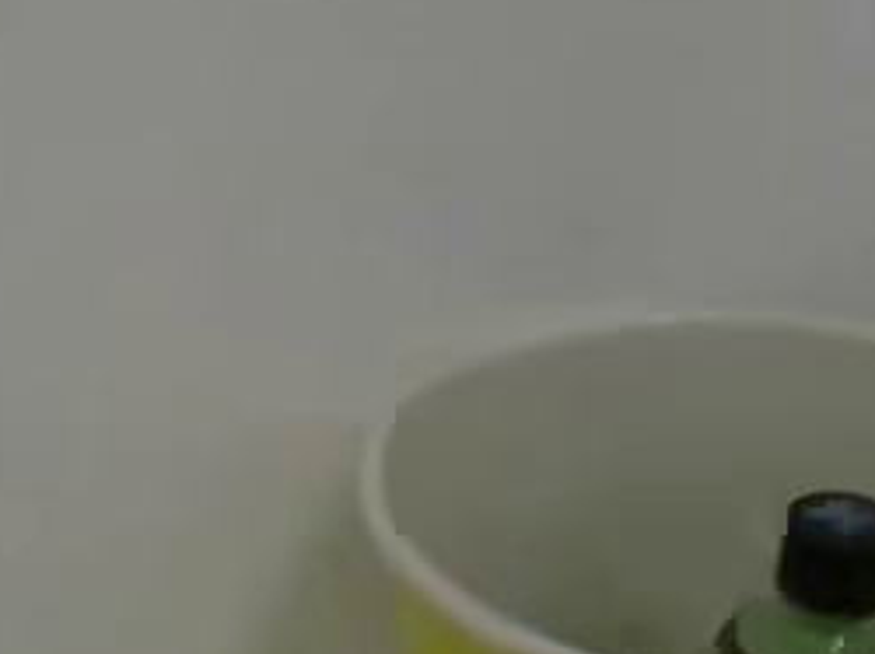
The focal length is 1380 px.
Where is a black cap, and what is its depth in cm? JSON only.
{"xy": [827, 550], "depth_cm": 37.4}
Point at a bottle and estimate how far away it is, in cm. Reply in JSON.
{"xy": [827, 613], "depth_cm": 37.8}
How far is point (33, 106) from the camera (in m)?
0.34
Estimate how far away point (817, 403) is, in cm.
44.0
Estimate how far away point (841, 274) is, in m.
0.45
